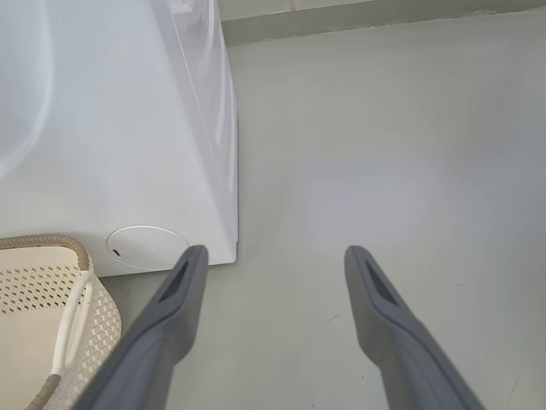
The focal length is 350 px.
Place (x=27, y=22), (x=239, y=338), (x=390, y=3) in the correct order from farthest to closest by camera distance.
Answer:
(x=390, y=3) → (x=239, y=338) → (x=27, y=22)

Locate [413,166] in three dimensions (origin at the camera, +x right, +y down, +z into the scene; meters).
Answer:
(0.236, -0.065, 0.584)

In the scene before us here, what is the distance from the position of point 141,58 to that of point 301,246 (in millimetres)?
340

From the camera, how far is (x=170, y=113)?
0.939ft

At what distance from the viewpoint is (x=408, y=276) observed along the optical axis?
0.464 metres

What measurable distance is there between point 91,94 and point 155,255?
0.785 ft

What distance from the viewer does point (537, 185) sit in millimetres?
531

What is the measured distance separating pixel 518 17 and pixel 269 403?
41.47 inches

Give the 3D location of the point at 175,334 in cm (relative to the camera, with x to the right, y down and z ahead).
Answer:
(-2.0, 2.7, 7.2)

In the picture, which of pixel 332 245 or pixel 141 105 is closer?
pixel 141 105

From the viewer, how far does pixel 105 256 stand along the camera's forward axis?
1.455 ft

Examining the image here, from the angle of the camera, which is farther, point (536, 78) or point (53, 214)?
point (536, 78)

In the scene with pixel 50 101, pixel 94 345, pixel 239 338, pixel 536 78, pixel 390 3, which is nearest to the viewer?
pixel 50 101

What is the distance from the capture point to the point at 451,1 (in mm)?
872

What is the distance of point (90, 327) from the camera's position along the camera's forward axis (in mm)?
355

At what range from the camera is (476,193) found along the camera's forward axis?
0.535 metres

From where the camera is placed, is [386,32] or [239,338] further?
[386,32]

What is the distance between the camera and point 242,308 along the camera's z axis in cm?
46.0

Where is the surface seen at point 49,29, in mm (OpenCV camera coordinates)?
(-154, -121, 229)

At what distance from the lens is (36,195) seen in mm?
349

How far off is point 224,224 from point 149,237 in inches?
3.67

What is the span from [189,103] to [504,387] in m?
0.438

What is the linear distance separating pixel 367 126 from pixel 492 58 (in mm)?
368
